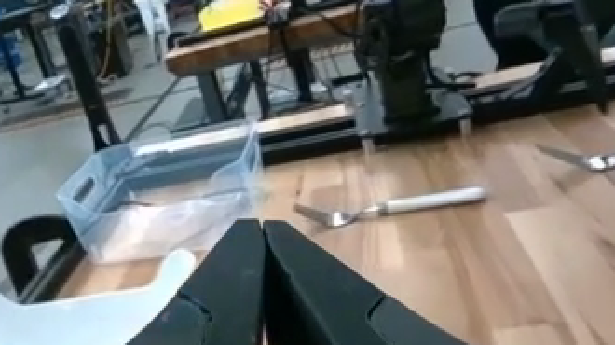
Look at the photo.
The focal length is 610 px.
Compared with the spot at pixel (479, 321), is the spot at pixel (261, 215) farther from the camera? Reply YES or NO.
YES.
Distance of the spot at pixel (254, 17) from the lens? Reply in plain English.
The spot at pixel (254, 17) lies at roughly 181.5 centimetres from the camera.
Can you see whether the spot at pixel (314, 15) or the spot at pixel (453, 183) is farther from the camera? Reply in plain English.
Of the spot at pixel (314, 15) and the spot at pixel (453, 183), the one sitting further away is the spot at pixel (314, 15).
Give me the depth of the spot at pixel (246, 0). Reply in plain English.
The picture puts the spot at pixel (246, 0) at a depth of 204.6 centimetres.
Depth estimate for the spot at pixel (358, 170), please. Reply in plain English.
The estimated depth of the spot at pixel (358, 170) from the camera is 67.5 centimetres.
